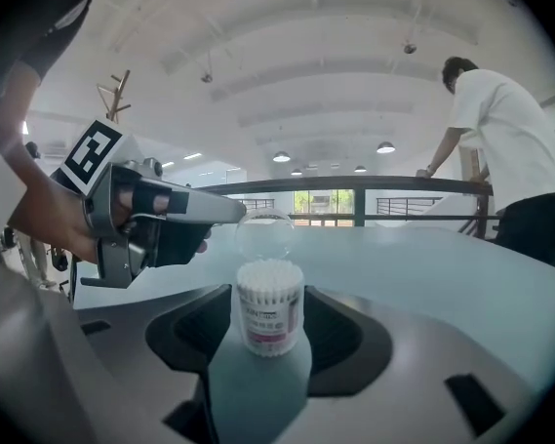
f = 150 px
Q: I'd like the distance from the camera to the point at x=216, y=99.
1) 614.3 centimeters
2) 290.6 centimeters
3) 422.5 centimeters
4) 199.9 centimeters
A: 2
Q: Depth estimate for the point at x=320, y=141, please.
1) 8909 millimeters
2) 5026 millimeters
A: 2
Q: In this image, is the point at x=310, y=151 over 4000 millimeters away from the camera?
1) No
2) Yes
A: 2
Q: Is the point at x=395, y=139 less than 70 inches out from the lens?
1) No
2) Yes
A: 1
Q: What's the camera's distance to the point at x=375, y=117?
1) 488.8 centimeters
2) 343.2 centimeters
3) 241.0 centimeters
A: 2
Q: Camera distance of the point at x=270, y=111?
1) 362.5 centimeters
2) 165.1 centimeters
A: 1
